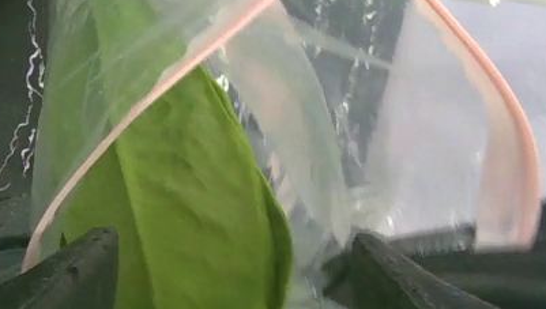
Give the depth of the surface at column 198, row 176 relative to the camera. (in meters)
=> 0.151 meters
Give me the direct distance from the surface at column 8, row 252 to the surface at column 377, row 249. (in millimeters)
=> 280 millimeters
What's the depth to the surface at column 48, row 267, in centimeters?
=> 11.0 centimeters
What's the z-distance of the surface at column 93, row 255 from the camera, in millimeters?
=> 126 millimeters
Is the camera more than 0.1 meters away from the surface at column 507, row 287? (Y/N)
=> Y
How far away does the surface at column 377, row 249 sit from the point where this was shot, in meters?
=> 0.128 meters
